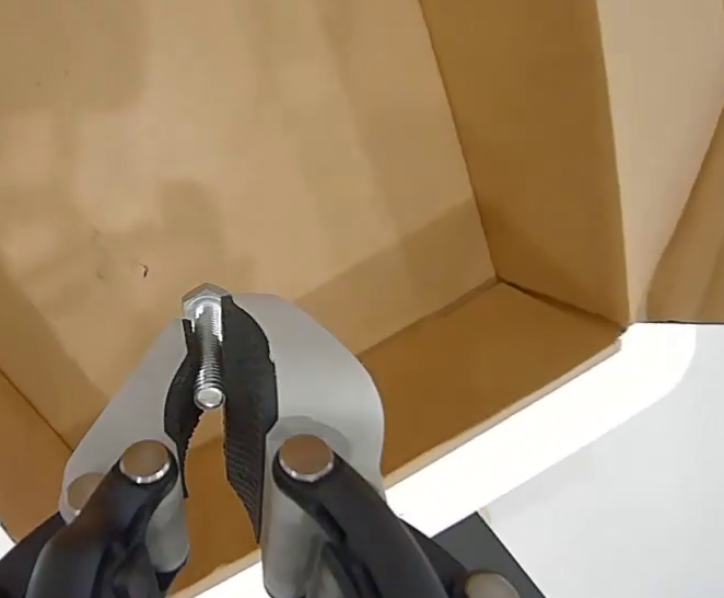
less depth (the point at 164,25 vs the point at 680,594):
The point at 164,25
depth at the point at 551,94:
176 mm
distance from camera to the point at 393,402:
212 mm
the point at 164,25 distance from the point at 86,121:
40 mm
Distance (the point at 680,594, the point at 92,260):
2648 mm
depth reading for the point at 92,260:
180 mm
